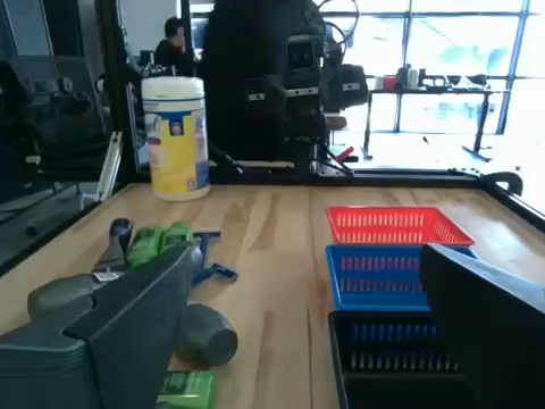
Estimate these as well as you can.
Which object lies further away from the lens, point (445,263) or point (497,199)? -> point (497,199)
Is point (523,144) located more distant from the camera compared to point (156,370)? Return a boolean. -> true
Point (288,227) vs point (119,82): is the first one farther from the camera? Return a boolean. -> false
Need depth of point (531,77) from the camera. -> 372.6 cm
